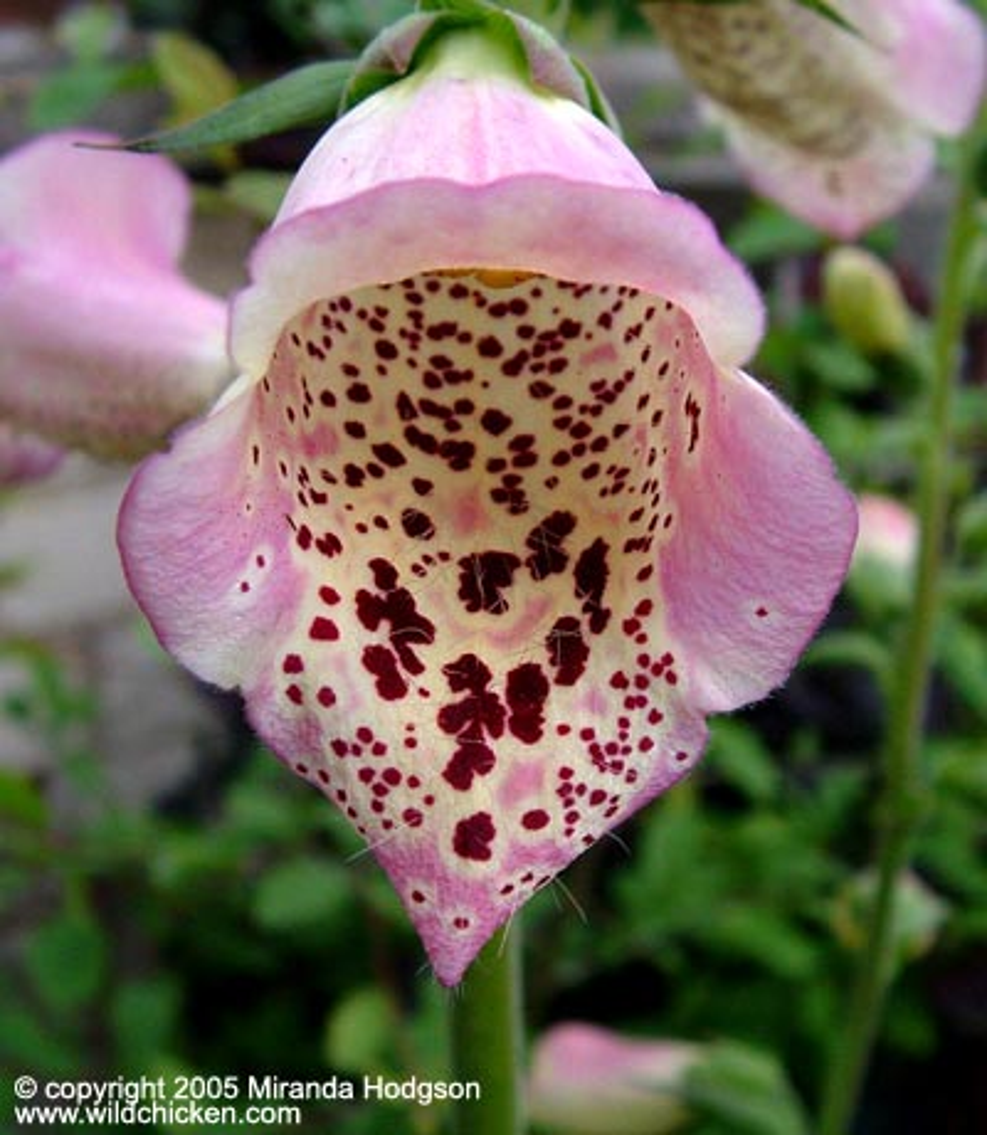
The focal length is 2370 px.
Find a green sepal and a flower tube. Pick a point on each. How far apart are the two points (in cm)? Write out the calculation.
Green sepal: at (260, 112), depth ≈ 10.4 cm
Flower tube: at (489, 487), depth ≈ 10.6 cm
Gap across the image ≈ 1.9 cm
Depth gap = 10.6 − 10.4 = 0.2 cm
Straight-line distance = √(gap across the image² + depth gap²) = √(1.9² + 0.2²) = 1.9 cm
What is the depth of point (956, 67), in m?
0.147
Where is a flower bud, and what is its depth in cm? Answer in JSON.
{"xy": [864, 302], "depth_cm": 18.0}
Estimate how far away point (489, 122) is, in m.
0.096
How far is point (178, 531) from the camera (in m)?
0.098
